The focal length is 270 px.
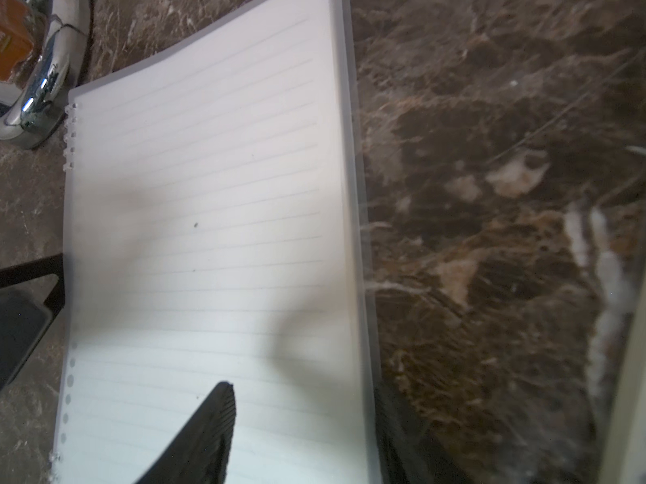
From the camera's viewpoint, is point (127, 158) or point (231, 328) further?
point (127, 158)

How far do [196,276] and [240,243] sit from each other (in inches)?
1.15

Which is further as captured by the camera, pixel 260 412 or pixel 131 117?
pixel 131 117

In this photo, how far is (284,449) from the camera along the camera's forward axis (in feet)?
0.359

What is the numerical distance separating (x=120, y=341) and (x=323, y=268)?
125 mm

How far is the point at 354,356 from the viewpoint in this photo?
0.104 metres

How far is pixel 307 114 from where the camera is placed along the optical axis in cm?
11.6

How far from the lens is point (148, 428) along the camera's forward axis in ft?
0.432

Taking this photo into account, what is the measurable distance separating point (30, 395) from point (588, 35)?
0.347m

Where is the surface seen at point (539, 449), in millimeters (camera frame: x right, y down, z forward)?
(63, 57, 85)

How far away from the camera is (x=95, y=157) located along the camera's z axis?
17.1 cm

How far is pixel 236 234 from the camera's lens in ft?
0.396

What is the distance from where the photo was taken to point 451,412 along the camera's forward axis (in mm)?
93

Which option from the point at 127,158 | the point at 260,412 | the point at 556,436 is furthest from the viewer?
the point at 127,158

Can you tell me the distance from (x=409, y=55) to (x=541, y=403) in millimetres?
118

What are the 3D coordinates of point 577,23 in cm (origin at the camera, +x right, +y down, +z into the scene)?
(7.9, -6.3, 9.0)

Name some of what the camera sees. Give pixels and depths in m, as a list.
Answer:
- top page (211, 209): 0.126 m

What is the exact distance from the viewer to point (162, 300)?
0.435 ft
